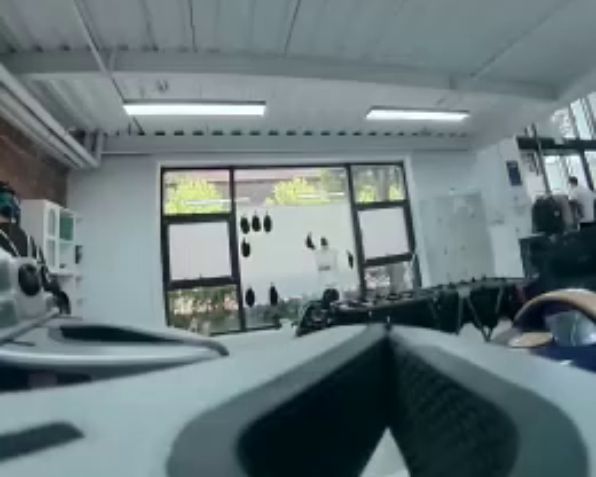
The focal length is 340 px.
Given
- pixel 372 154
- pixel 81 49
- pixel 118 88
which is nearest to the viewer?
pixel 81 49

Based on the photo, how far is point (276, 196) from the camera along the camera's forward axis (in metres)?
4.79

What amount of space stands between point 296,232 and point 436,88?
268.1 cm

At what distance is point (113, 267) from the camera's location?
4.26m

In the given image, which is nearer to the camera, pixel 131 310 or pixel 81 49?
pixel 81 49

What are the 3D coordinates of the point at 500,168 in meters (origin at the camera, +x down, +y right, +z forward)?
(-0.947, 2.928, 4.392)

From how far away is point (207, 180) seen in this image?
15.291ft

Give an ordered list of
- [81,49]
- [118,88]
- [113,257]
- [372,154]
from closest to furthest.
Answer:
[81,49] < [118,88] < [113,257] < [372,154]

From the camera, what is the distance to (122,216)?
14.041ft

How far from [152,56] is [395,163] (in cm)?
352.6

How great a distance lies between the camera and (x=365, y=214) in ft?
15.97

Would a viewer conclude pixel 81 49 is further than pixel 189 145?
No

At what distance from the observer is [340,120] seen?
13.539ft

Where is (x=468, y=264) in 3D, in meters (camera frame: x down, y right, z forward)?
(0.438, 2.295, 4.414)

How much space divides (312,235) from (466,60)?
3.01 m

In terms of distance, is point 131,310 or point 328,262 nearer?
point 131,310

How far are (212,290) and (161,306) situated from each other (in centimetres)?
65.4

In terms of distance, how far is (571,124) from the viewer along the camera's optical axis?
4.18 meters

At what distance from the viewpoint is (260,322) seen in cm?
474.1

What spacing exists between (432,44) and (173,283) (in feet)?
13.38

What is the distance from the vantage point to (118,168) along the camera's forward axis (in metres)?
4.25

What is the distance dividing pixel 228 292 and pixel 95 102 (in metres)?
2.71

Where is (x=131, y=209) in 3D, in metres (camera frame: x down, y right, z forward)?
(-0.293, -2.053, 4.303)
